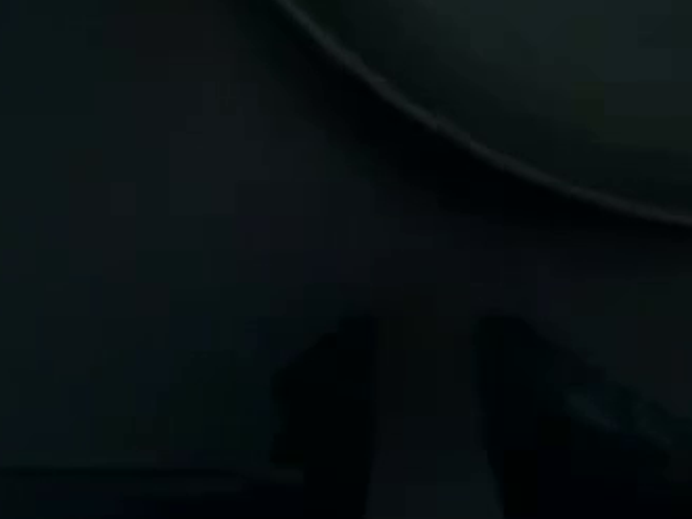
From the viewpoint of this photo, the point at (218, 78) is 16.9 centimeters away.
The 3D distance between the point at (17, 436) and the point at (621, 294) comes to 15.0 centimeters.
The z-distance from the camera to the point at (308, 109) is 16.8 centimeters.
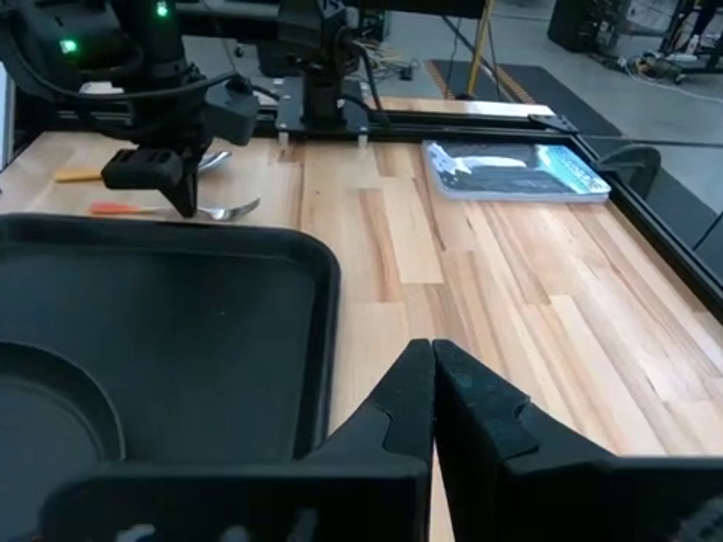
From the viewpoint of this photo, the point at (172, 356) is 36.5 centimeters away.
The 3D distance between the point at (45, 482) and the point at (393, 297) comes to 27.1 centimeters.
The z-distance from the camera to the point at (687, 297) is 45.8 centimeters.
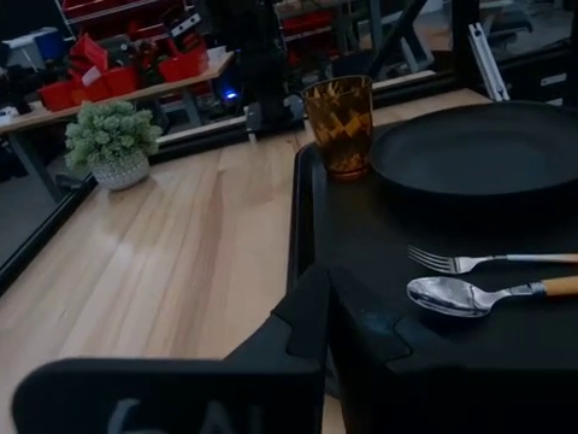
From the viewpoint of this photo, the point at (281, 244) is 43.4 centimeters away.
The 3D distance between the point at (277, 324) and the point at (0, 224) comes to 377.0 centimeters.
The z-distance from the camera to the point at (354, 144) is 50.0 centimeters.
